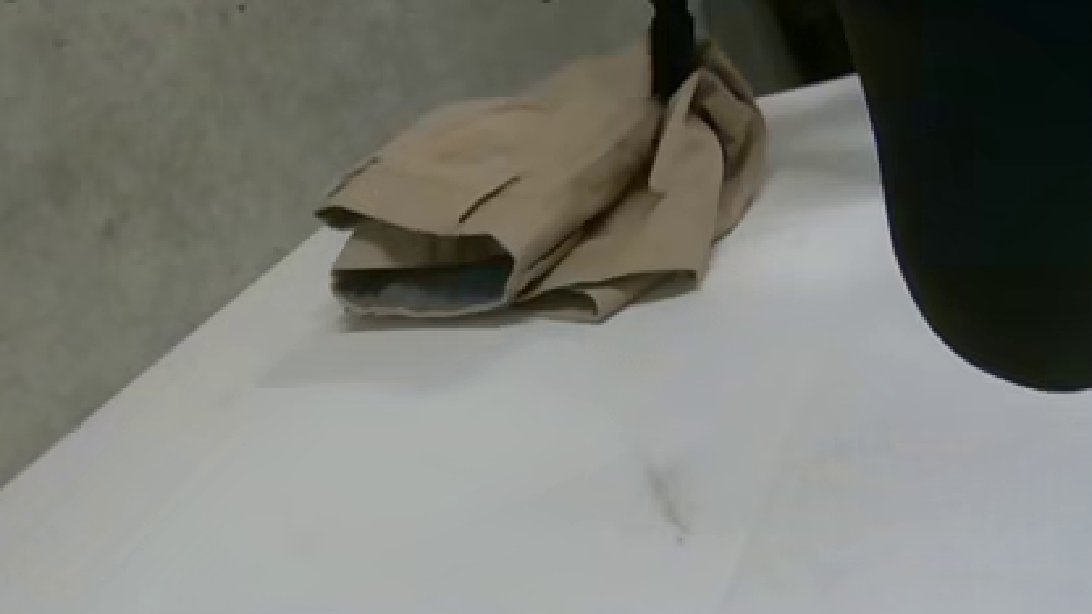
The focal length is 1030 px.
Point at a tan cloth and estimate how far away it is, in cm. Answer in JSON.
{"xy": [560, 198], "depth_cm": 55.1}
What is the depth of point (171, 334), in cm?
82.3
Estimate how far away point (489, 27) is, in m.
1.21
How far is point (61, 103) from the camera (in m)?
0.78
